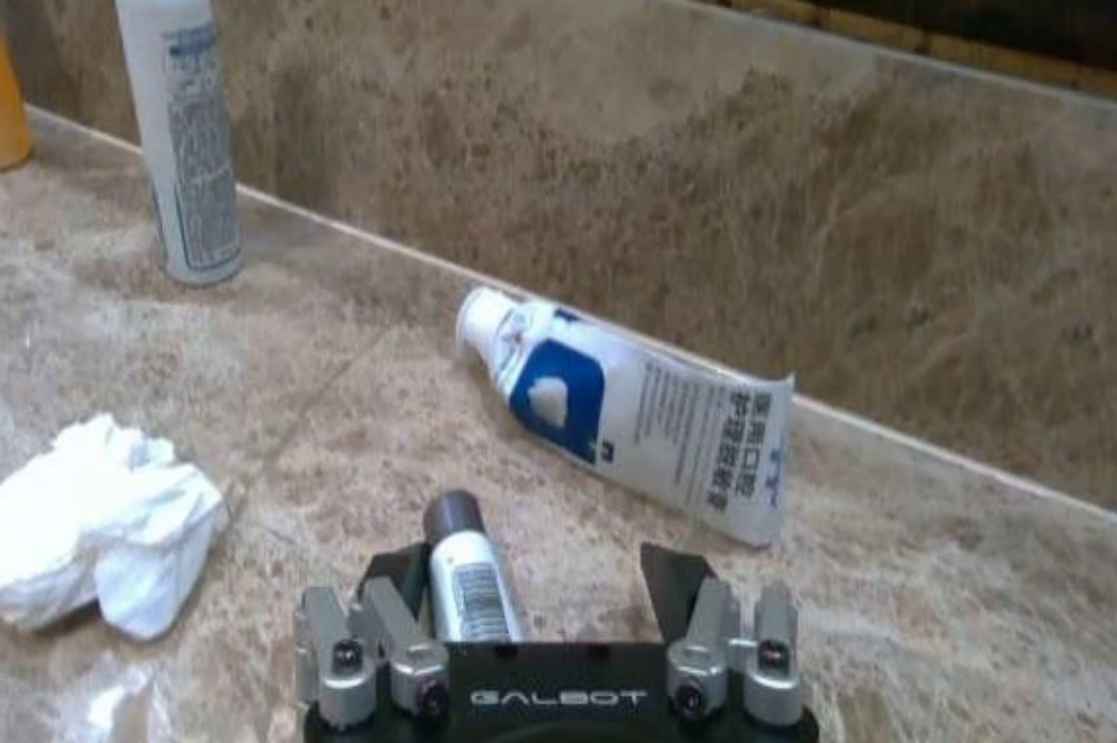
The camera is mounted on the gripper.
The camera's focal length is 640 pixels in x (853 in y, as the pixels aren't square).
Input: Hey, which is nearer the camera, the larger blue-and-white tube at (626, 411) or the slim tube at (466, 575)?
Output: The slim tube
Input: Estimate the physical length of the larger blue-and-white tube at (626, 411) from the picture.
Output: Approx. 0.118 meters
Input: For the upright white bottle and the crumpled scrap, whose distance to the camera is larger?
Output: The upright white bottle
